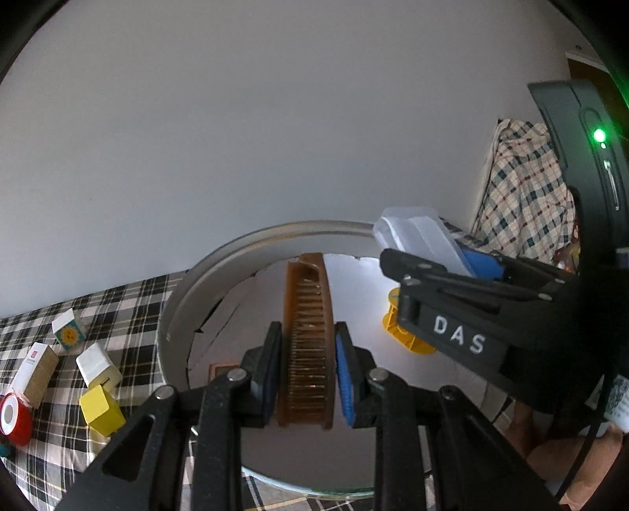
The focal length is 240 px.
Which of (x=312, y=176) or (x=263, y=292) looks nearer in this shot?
(x=263, y=292)

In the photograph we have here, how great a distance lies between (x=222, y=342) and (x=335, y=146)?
11.42 inches

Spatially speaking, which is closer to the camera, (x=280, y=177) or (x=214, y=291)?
(x=214, y=291)

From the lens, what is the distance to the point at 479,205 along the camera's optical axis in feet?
1.682

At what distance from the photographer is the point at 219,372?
144 mm

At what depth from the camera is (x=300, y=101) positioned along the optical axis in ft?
0.855

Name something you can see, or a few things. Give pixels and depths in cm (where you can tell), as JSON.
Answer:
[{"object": "brown comb", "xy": [309, 326], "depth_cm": 11.8}, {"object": "plaid cloth", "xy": [130, 311], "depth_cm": 23.2}, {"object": "tan box", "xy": [35, 374]}, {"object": "yellow cube", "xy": [100, 409]}, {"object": "red tape roll", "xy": [14, 417]}, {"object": "white box", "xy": [94, 362]}]

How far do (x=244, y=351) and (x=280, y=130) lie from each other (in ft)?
0.858

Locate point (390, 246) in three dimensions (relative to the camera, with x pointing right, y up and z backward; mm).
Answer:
(54, 15, -149)

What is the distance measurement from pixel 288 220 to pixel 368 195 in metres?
0.142

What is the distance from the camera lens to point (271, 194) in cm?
31.4

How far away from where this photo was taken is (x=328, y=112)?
0.281 m

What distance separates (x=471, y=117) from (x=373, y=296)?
498 millimetres

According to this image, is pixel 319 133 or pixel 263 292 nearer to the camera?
pixel 263 292

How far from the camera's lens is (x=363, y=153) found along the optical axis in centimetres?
33.3

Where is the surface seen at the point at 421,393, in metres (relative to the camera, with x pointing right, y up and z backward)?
(0.042, -0.046, -0.073)

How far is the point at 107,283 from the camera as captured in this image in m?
0.265

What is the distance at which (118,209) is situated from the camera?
0.766 feet
